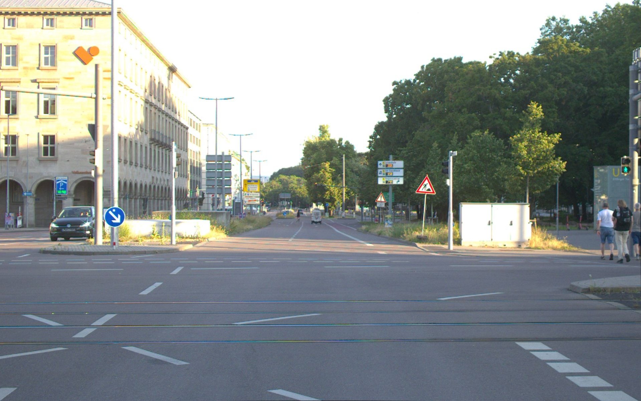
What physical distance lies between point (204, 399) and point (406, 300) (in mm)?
8602

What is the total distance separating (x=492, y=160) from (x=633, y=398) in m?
50.6

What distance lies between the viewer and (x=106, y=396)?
27.7ft

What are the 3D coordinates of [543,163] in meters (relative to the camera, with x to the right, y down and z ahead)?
(9.61, -1.40, 48.92)

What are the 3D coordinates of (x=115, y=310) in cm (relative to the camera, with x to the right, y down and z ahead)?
(-266, 149, 1499)

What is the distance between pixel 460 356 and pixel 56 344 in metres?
3.97

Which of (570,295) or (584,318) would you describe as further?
(570,295)

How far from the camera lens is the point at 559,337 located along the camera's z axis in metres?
12.0

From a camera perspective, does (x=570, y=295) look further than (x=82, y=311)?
Yes

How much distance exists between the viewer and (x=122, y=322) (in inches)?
532

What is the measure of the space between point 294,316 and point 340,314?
63 centimetres

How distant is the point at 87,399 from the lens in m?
8.39

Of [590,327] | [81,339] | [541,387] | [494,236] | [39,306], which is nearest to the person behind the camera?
[541,387]

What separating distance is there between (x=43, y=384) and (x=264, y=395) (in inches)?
70.7

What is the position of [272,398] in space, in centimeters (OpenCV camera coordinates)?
(-34, 147, 840)

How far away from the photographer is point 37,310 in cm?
1507

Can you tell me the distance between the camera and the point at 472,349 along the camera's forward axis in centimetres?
1114

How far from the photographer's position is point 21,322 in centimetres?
1351

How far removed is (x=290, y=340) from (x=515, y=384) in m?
3.34

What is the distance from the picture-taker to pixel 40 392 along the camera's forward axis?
28.1ft

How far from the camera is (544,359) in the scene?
10.4 metres

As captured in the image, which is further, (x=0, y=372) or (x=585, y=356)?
(x=585, y=356)

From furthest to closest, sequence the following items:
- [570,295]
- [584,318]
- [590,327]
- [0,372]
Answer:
[570,295]
[584,318]
[590,327]
[0,372]
